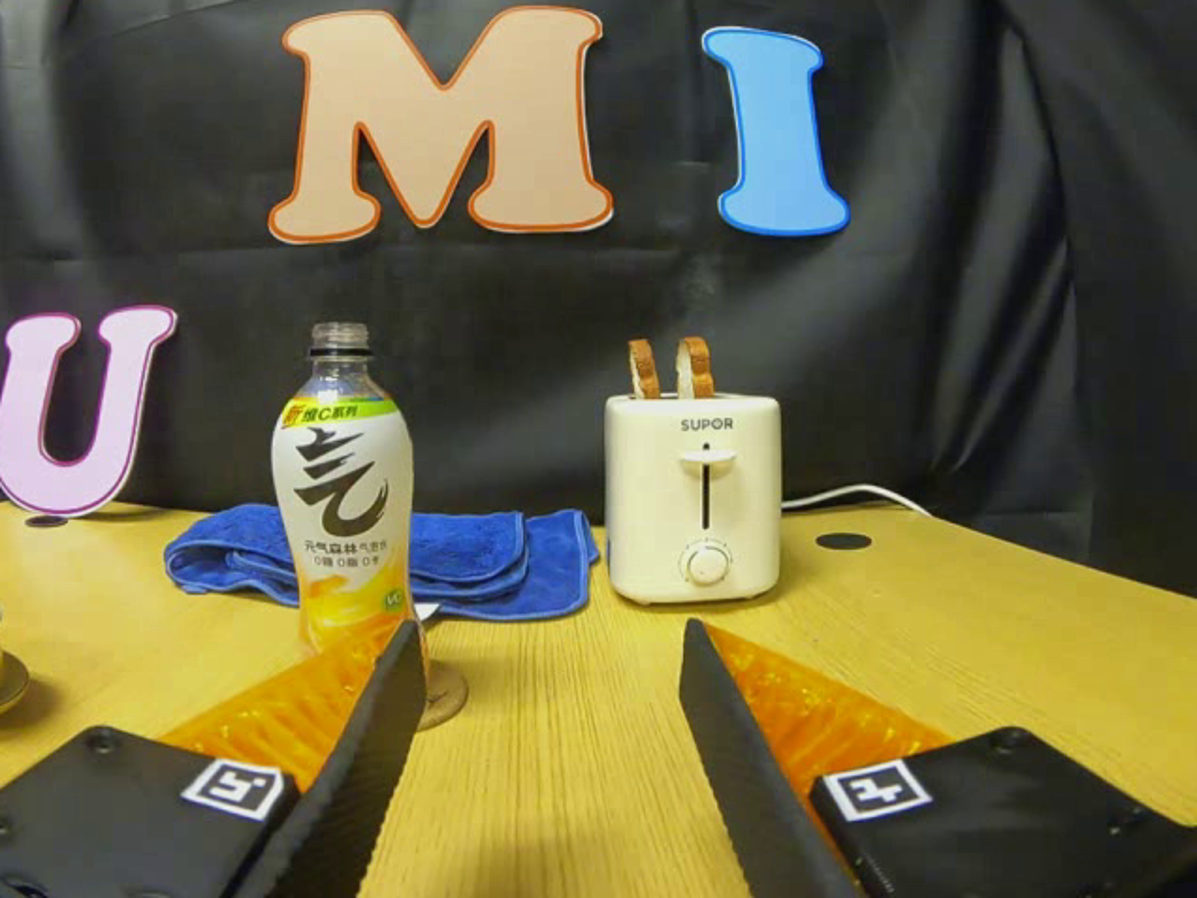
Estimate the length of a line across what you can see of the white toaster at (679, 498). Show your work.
Physical size ≈ 11.5 cm
Opposite edges: (606, 498), (780, 498)
Size in the image = 780 − 606 = 174 px
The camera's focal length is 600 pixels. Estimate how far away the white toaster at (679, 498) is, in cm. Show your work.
Depth = focal length × physical size / size in the image = 600 × 11.5 / 174 = 39.7 cm
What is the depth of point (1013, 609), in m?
0.294
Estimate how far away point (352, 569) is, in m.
0.223
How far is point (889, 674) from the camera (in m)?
0.252
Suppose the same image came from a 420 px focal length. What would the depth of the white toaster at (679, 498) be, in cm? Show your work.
Depth = focal length × physical size / size in the image = 420 × 11.5 / 174 = 27.8 cm
